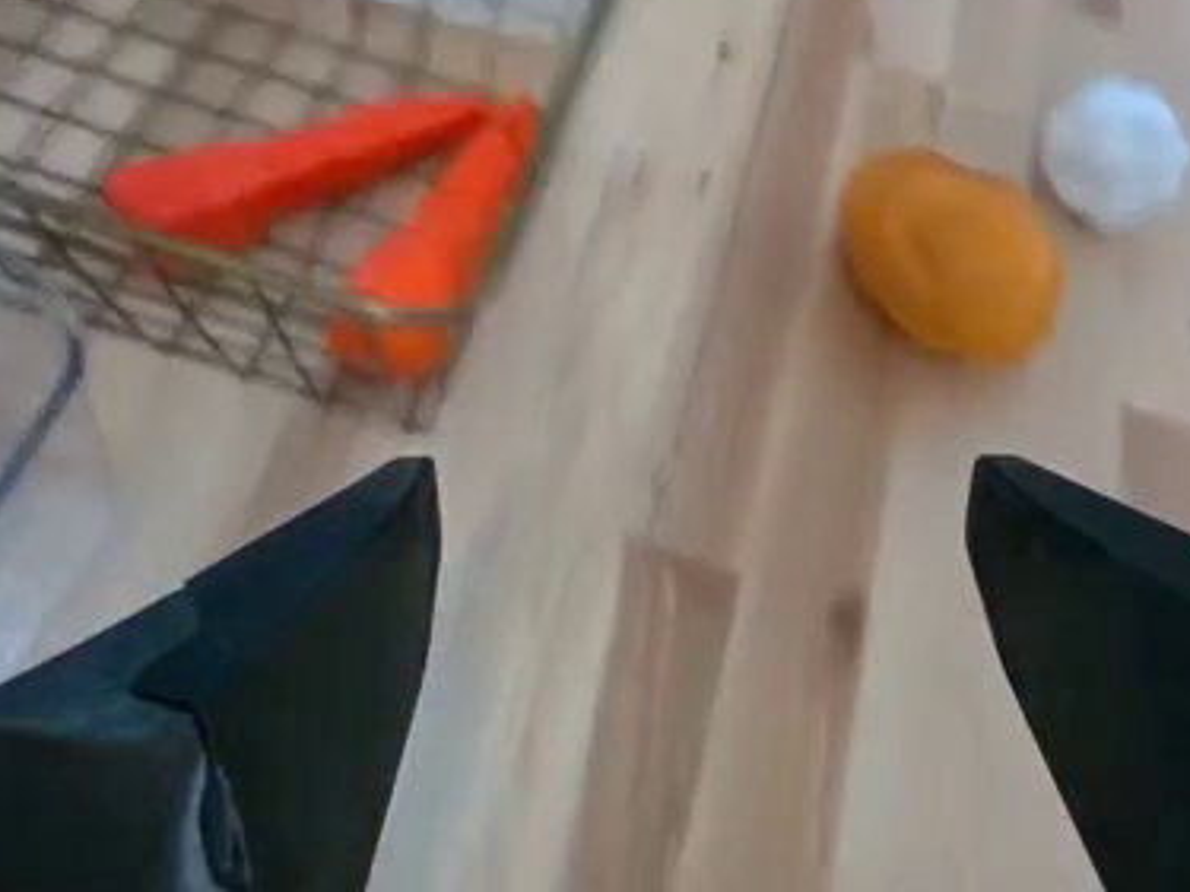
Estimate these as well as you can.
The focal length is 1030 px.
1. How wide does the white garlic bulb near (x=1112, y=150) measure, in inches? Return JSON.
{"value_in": 2.2}
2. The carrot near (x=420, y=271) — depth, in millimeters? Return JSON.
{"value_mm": 340}
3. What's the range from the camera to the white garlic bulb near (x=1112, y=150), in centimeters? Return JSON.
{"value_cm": 43.0}
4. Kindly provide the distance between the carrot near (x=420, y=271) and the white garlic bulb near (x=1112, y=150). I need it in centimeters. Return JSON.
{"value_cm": 29.4}
